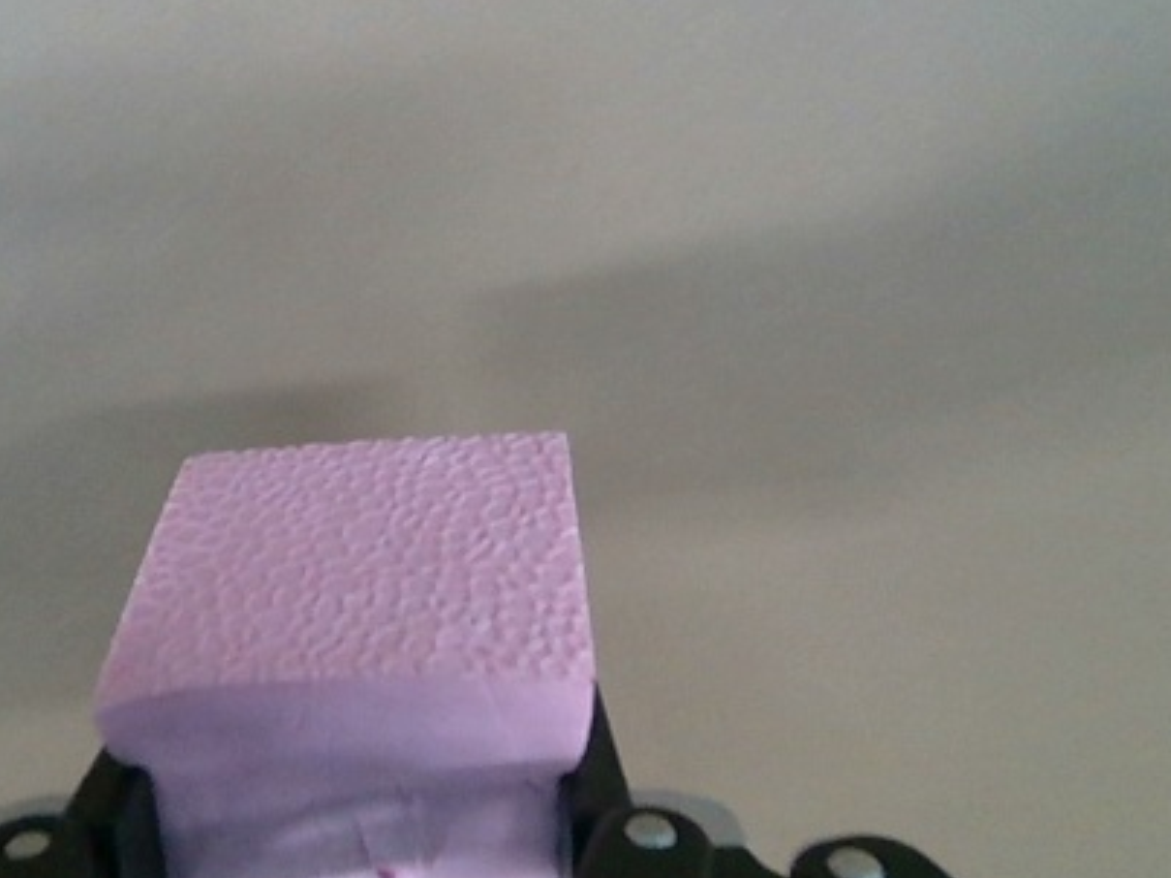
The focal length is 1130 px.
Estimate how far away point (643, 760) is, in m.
0.30
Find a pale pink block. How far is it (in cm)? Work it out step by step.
Location: (355, 623)
Edges: (99, 688), (589, 626)
Span in the image = √((589 − 99)² + (688 − 626)²) = 494 px
Real span ≈ 5.6 cm
Distance from the camera = focal length × real span ÷ span in the image = 1130 × 5.6 ÷ 494 = 12.8 cm
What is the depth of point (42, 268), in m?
0.25
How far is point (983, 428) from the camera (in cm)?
26.5
